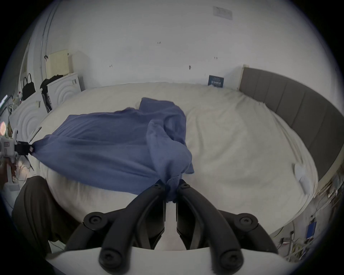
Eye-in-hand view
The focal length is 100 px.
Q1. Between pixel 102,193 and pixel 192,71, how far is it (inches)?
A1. 47.9 inches

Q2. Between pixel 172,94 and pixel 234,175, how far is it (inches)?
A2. 21.4 inches

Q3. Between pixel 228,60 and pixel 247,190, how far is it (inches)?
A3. 48.8 inches

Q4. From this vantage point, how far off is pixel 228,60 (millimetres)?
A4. 795 millimetres

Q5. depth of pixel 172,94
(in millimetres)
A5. 583 millimetres

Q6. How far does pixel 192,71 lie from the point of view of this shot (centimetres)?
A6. 95.3 centimetres

